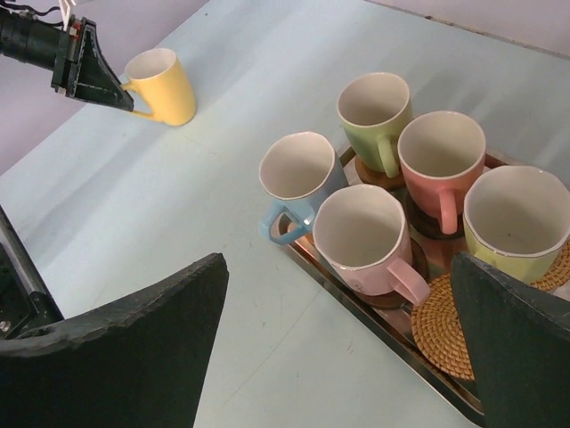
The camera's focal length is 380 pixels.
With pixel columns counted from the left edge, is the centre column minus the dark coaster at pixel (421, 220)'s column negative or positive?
negative
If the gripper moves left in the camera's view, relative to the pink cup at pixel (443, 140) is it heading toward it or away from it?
away from it
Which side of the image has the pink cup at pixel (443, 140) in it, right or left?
right
